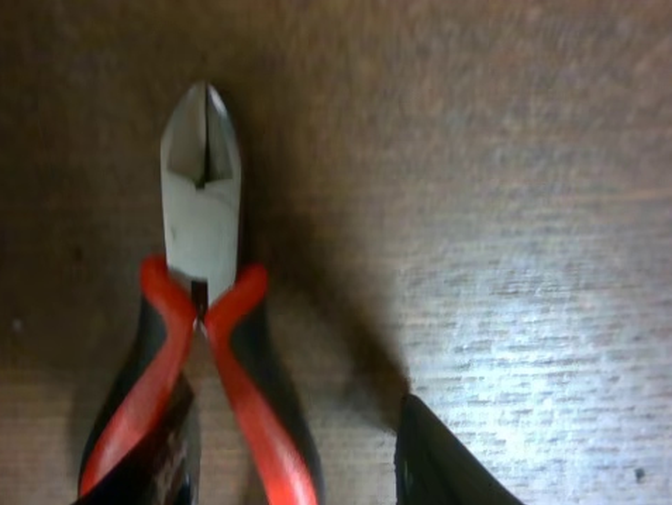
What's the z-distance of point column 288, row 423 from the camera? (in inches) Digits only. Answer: 3.7
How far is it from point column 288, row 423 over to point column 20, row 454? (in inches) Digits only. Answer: 2.4
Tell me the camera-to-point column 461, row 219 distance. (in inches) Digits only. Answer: 3.3
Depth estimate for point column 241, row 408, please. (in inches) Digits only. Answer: 3.5
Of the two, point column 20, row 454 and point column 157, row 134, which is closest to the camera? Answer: point column 157, row 134
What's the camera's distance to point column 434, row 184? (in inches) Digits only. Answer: 3.2
